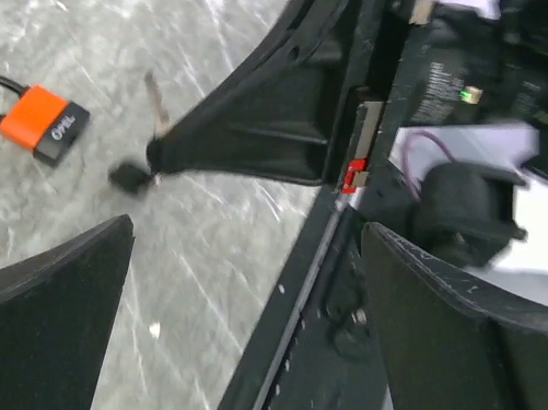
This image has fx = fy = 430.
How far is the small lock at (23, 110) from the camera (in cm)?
30.3
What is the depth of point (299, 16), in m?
0.19
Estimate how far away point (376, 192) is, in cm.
46.8
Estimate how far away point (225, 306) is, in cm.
34.5
